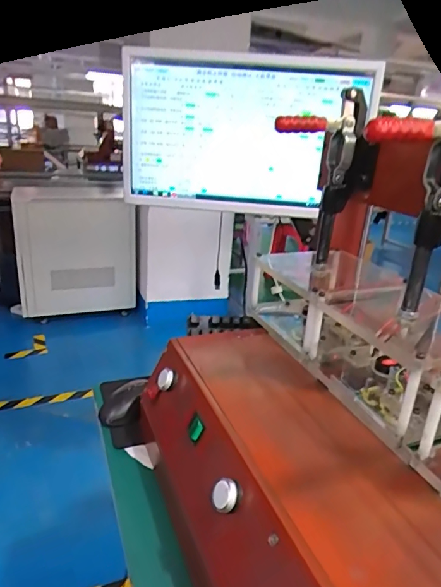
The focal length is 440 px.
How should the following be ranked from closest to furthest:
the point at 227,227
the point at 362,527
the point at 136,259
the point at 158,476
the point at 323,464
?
the point at 362,527 < the point at 323,464 < the point at 158,476 < the point at 227,227 < the point at 136,259

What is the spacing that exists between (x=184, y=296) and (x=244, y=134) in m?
2.001

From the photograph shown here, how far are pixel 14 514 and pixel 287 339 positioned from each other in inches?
53.42

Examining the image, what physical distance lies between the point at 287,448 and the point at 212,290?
88.06 inches

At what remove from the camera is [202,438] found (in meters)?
0.478

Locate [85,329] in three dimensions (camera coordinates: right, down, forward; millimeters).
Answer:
(-858, 227, 2800)

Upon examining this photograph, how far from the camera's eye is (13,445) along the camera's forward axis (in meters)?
1.800

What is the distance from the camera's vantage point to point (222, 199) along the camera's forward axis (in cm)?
79.5

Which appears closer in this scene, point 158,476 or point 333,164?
point 333,164

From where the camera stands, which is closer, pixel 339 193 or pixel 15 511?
pixel 339 193

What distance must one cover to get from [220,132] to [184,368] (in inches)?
16.48

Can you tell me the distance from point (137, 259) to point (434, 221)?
2.261 meters

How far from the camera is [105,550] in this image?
4.505 ft

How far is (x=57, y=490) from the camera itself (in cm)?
157.1

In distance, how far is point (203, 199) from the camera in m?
0.802

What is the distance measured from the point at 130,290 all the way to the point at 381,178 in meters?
2.420

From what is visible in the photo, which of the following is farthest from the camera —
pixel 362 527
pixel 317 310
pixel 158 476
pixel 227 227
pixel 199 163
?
pixel 227 227

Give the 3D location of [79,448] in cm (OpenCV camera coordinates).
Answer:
(-56.6, 62.4, 177.1)

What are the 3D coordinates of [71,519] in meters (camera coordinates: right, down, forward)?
(-0.493, 0.751, 1.460)

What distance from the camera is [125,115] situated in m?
0.725

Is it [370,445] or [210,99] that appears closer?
[370,445]

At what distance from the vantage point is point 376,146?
48.1 centimetres

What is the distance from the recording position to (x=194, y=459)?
1.532ft
